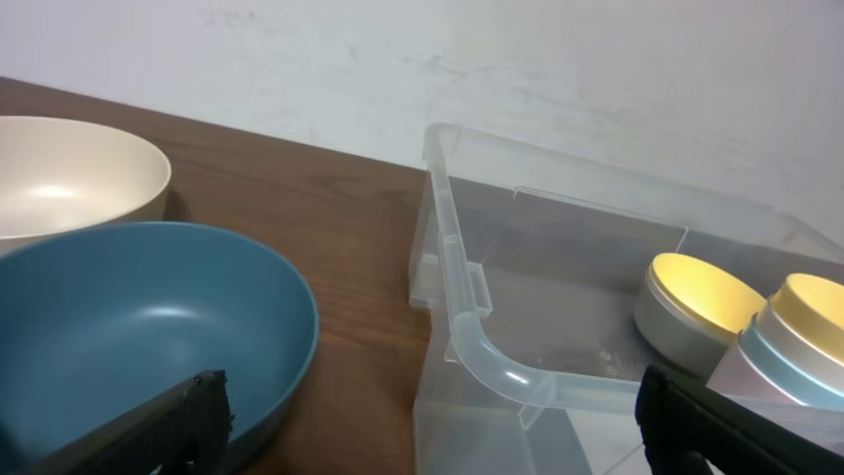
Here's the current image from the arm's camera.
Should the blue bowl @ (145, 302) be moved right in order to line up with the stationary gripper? Yep.
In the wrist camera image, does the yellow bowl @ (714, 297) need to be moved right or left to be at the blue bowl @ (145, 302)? Left.
